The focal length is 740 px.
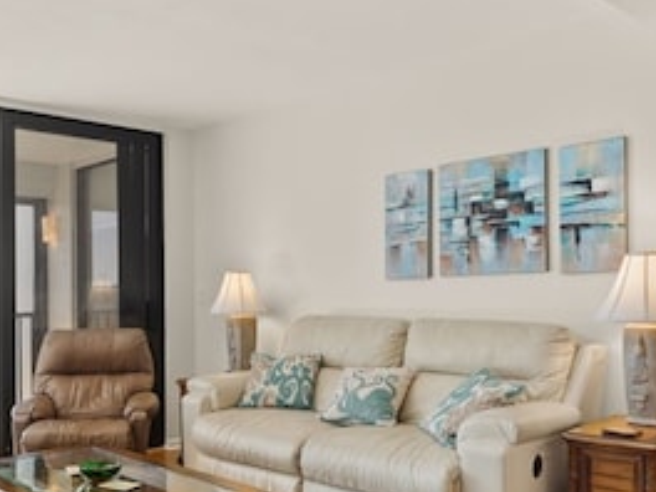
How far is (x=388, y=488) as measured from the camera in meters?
2.98

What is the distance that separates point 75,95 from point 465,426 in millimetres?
3132

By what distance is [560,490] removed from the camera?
315 centimetres

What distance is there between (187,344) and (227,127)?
168 cm

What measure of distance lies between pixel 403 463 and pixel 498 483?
38 cm

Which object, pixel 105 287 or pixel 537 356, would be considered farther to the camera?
pixel 105 287

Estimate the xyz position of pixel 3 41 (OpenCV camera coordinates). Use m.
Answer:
(-1.56, -0.98, 3.47)

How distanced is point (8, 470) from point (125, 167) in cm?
298

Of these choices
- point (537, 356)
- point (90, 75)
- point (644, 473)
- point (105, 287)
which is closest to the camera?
point (644, 473)

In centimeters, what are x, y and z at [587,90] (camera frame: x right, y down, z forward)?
(120, -72, 370)

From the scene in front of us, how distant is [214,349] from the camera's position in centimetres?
553

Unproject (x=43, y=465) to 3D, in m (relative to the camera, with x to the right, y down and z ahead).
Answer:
(-1.17, 0.90, 2.85)

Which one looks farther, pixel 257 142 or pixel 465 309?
pixel 257 142

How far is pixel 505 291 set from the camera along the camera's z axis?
393cm

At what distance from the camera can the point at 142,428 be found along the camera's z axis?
4.06 m

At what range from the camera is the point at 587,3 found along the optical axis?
132 inches

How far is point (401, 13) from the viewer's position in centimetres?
342

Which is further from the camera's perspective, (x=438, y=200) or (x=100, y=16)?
(x=438, y=200)

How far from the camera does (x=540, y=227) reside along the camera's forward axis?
12.4 ft

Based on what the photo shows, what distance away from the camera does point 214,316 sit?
553 centimetres

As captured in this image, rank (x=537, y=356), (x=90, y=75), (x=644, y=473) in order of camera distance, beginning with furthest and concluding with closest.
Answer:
(x=90, y=75)
(x=537, y=356)
(x=644, y=473)

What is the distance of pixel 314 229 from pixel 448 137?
112cm

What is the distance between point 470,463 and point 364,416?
30.2 inches
